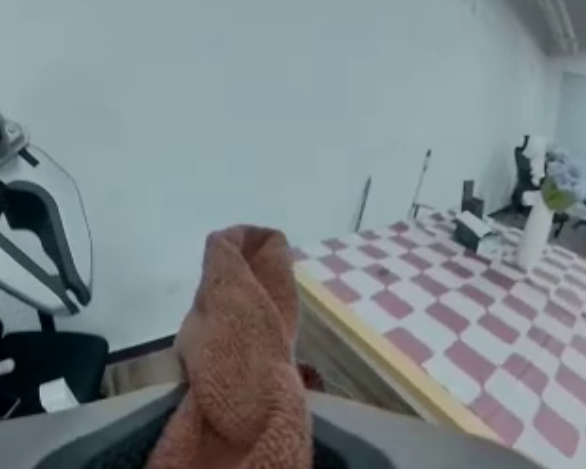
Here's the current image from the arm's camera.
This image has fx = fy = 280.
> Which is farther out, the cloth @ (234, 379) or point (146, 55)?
In terms of distance to the camera, between the cloth @ (234, 379) and point (146, 55) the larger belongs to point (146, 55).
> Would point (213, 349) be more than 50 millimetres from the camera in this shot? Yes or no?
Yes.
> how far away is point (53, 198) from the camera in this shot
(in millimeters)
The depth of point (53, 198) is 149 millimetres.
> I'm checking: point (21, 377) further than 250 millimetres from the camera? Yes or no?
Yes.
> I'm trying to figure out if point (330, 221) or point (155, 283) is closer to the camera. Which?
In the comparison between point (330, 221) and point (155, 283), the closer to the camera is point (155, 283).
